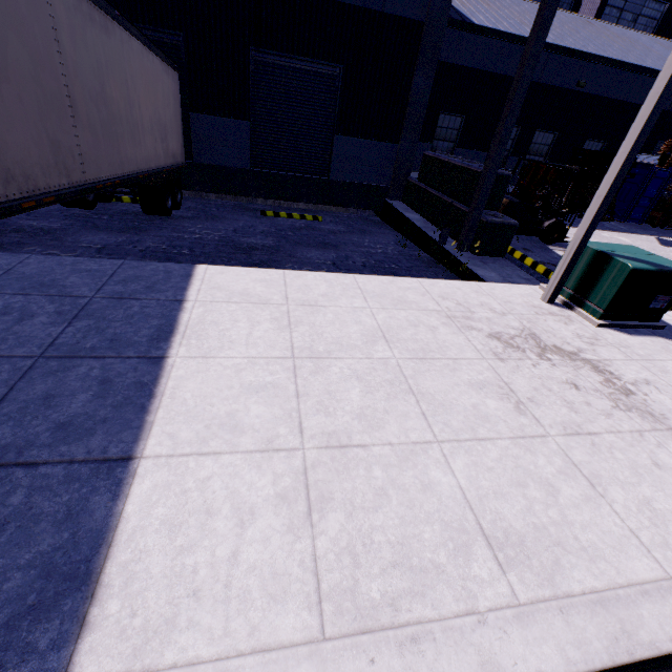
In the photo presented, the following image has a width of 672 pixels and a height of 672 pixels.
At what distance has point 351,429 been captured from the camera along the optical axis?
3.10 meters

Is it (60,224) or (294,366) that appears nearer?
(294,366)

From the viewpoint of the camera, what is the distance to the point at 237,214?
1154 centimetres

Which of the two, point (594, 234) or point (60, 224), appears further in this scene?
point (594, 234)

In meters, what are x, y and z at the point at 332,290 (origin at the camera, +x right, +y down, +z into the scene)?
(-0.06, -0.74, 5.47)

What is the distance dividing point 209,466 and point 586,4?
100 feet

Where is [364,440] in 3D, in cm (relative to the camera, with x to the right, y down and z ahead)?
(26, 94, 302)

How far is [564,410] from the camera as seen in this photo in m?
3.77

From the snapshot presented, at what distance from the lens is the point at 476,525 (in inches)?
98.5

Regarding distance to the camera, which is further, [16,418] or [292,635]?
[16,418]

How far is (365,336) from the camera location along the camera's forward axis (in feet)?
14.6

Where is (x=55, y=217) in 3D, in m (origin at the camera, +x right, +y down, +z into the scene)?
(-7.11, -2.99, 8.51)

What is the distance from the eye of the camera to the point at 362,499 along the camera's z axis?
8.36 ft

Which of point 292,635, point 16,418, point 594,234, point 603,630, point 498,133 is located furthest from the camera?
point 594,234

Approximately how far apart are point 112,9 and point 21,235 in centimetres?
470

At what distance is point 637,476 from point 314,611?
3.16 metres

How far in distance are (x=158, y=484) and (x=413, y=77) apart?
46.8 feet

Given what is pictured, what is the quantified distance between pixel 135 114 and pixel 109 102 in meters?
1.36

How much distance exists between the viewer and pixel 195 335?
13.0ft

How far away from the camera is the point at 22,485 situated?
7.50ft

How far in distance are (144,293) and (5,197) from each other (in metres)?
1.62

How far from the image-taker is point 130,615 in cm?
181

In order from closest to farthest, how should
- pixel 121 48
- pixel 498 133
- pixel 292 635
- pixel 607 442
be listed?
1. pixel 292 635
2. pixel 607 442
3. pixel 121 48
4. pixel 498 133
